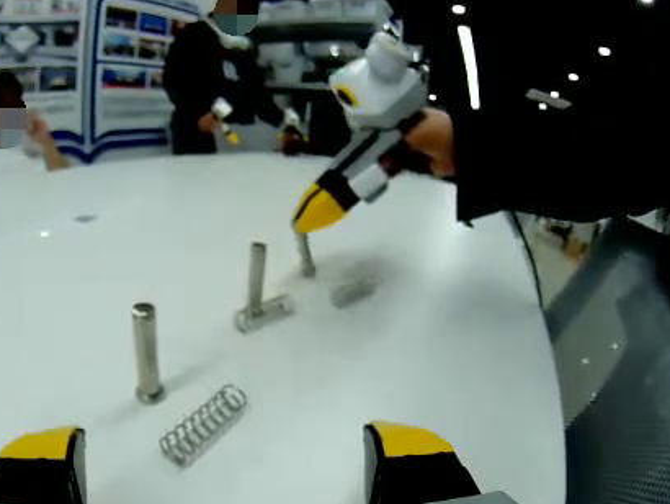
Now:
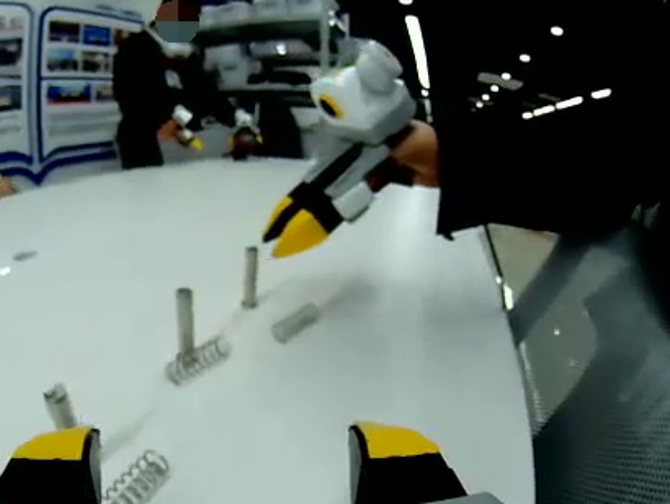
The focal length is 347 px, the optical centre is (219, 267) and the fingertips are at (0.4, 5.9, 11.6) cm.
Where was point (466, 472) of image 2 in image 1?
[489, 462]
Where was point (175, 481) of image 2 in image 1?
[247, 418]
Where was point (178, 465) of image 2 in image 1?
[250, 402]
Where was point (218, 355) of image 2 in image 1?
[281, 311]
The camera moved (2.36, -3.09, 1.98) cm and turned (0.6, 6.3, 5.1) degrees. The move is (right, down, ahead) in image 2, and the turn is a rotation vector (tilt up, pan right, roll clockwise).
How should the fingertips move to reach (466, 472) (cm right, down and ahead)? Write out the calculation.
Match in image 1: (489, 462)
Lens distortion: too large to triangulate
Estimated depth ≈ 14.0 cm
Right of the camera ≈ 14.7 cm
Down from the camera ≈ 12.2 cm
Offset = (right, down, depth) - fingertips = (14.7, 12.2, 14.0) - (0.4, 5.9, 11.6) = (14.3, 6.3, 2.4) cm
If I closed now, would that point be between the fingertips? no
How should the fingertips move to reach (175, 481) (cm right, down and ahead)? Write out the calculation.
Match in image 1: (247, 418)
Lens distortion: too large to triangulate
Estimated depth ≈ 15.6 cm
Right of the camera ≈ -2.3 cm
Down from the camera ≈ 11.2 cm
Offset = (right, down, depth) - fingertips = (-2.3, 11.2, 15.6) - (0.4, 5.9, 11.6) = (-2.7, 5.3, 4.0) cm
If I closed now, would that point be between the fingertips? no
